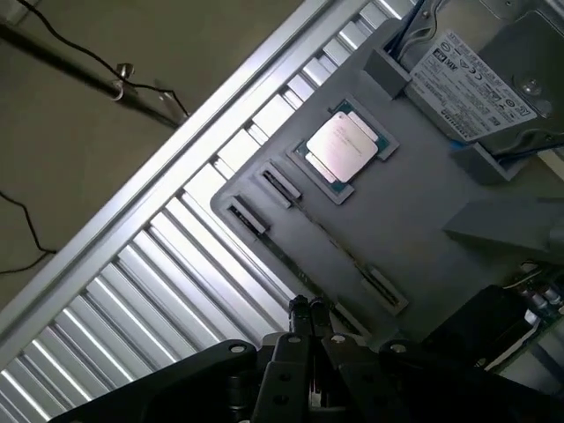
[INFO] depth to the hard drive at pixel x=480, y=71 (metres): 0.173
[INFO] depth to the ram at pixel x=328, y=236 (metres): 0.267
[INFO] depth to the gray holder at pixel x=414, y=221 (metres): 0.265
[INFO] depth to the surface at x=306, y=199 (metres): 0.270
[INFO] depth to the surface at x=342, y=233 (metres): 0.269
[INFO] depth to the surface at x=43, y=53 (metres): 0.332
